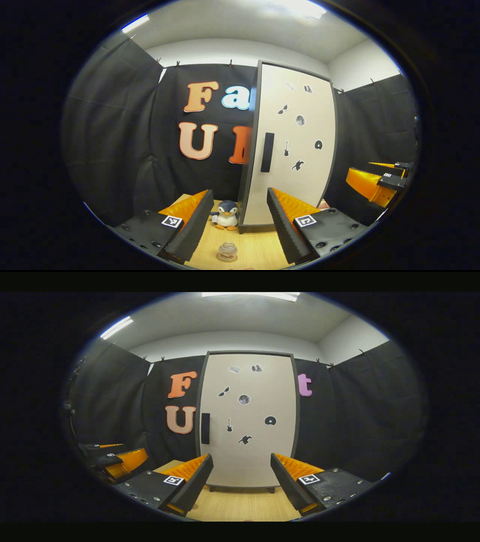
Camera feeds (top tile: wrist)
Depth reading at the little plush penguin @ [226, 214]? I need it in cm. Answer in a sentence.
Answer: It's roughly 47.0cm from the lens.
Depth reading at point [338, 148]? I need it in cm. Answer in a sentence.
Answer: It's roughly 95.6cm from the lens.
Depth reading at the cabinet door @ [296, 149]? I need it in cm. Answer in a sentence.
Answer: It's roughly 40.1cm from the lens.
Depth reading at point [251, 46]? I need it in cm. Answer in a sentence.
Answer: It's roughly 110.0cm from the lens.
Depth reading at point [202, 178]? I need it in cm. Answer in a sentence.
Answer: It's roughly 88.8cm from the lens.
Depth reading at point [158, 146]? I need it in cm. Answer in a sentence.
Answer: It's roughly 86.2cm from the lens.
